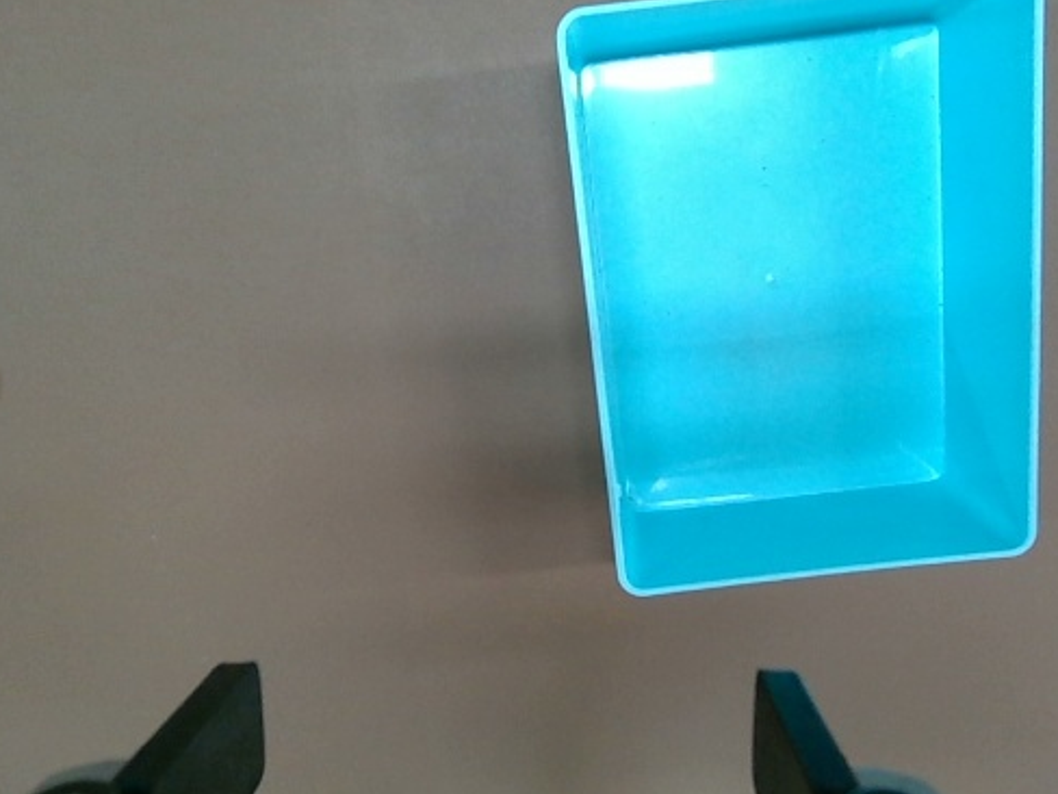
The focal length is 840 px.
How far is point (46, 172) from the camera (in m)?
0.527
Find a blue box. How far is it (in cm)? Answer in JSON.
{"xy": [809, 159], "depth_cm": 51.9}
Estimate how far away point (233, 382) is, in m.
0.560
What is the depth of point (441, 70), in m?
0.510
